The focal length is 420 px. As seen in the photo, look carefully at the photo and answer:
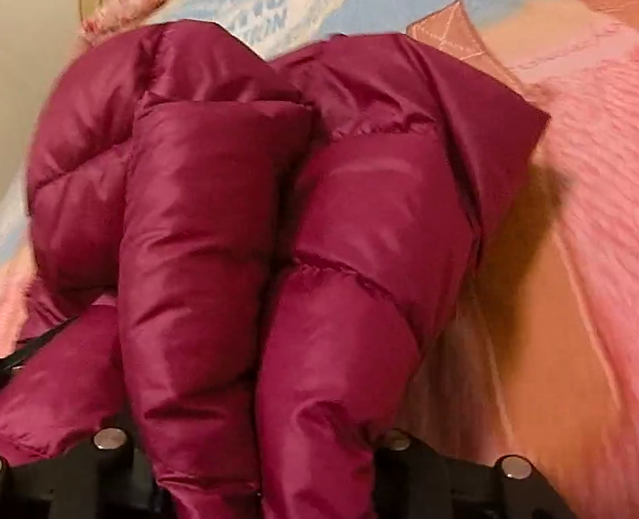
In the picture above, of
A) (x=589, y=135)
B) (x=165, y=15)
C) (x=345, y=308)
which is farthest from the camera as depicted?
(x=165, y=15)

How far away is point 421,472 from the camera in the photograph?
2.95 inches

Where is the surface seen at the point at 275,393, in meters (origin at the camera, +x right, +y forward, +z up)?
(-0.008, 0.080, -0.027)

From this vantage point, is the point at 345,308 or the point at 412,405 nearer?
the point at 345,308

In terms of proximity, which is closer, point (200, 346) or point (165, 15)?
point (200, 346)

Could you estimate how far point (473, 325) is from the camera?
0.129m

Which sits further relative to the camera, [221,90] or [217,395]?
[221,90]

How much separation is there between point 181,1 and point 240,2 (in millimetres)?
533

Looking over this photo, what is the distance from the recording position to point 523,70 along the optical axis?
0.174m

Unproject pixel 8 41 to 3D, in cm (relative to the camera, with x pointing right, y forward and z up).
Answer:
(-166.2, 158.6, 123.3)

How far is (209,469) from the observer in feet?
0.239

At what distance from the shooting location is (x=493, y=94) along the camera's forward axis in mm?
116

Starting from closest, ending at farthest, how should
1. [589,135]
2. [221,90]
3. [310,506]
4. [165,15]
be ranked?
[310,506] → [221,90] → [589,135] → [165,15]

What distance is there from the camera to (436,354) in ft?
0.426

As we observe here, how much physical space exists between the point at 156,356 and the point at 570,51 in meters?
0.219

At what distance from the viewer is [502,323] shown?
12.4 cm

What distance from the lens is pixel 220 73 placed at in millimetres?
109

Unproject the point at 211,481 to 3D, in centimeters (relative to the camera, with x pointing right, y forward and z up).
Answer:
(-2.0, 7.2, -4.4)

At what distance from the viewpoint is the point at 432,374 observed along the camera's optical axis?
127mm

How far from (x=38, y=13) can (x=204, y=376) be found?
2.349m

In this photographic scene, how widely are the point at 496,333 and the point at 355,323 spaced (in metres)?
0.064

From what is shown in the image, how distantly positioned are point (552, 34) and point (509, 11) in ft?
0.138

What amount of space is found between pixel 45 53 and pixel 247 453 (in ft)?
8.038
